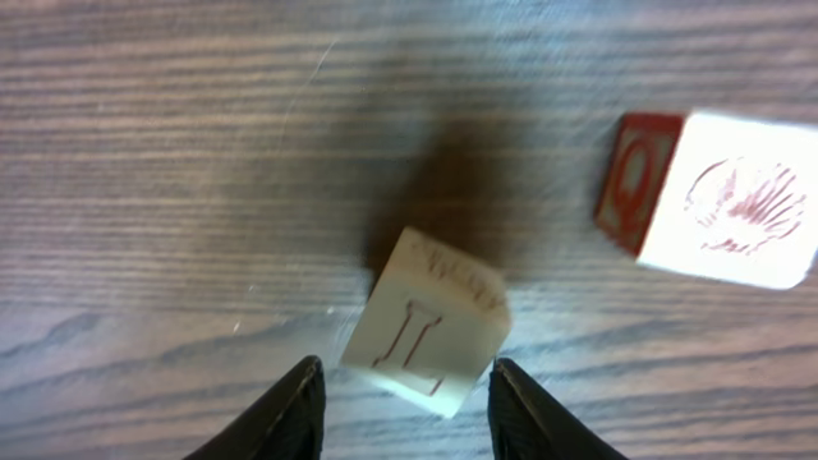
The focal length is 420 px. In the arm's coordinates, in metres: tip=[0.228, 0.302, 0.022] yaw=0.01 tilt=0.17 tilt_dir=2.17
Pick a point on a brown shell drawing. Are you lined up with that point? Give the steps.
Brown shell drawing: at (745, 197)
Where the gripper would land: (405, 375)
Error right in the picture: about 0.063 m
Error up in the picture: about 0.045 m
Picture right, in the arm's axes = (cos(yaw), sin(yaw)) = (cos(0.01), sin(0.01)) = (1.000, 0.010)
Picture up, in the arm's axes = (-sin(yaw), cos(yaw)) = (-0.010, 1.000)
Move = error right * picture right + error up * picture up = 0.063 * (1.000, 0.010) + 0.045 * (-0.010, 1.000) = (0.063, 0.046) m
Goal = tip + move = (0.228, 0.302) + (0.063, 0.046) = (0.291, 0.348) m
Distance to move = sqrt(0.063^2 + 0.046^2) = 0.078 m
Lined up (within 0.02 m)? 0.078 >= 0.02, so no
